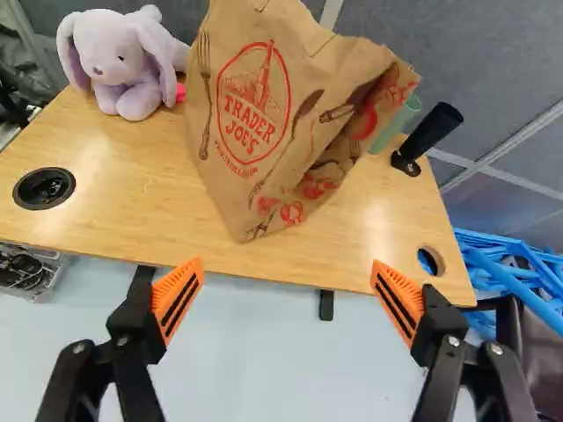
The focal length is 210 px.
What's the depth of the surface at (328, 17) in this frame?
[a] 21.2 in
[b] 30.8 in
[a]
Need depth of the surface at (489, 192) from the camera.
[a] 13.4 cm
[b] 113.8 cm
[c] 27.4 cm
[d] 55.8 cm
[b]
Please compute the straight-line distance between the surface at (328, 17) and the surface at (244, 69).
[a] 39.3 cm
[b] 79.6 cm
[a]
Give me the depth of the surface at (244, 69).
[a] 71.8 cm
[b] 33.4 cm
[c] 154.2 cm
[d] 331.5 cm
[b]
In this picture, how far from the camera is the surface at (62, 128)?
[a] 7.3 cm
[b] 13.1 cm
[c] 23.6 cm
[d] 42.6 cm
[d]
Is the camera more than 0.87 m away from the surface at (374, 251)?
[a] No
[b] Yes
[a]
